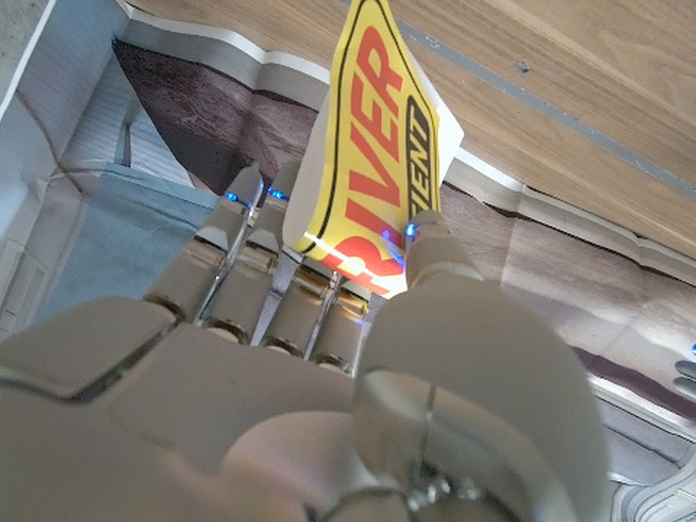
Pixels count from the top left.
The camera sees the point at 15,154 at a depth of 38.8 centimetres.
The camera sees the point at 679,295 at a depth of 58.3 centimetres.
The camera sees the point at 661,131 at a depth of 34.0 centimetres.
The camera sees the point at 477,125 at a depth of 45.0 centimetres.
The camera sees the point at 593,151 at a depth of 41.3 centimetres.
The camera sees the point at 640,403 at a depth of 62.1 centimetres.
The camera sees the point at 593,270 at a depth of 56.4 centimetres.
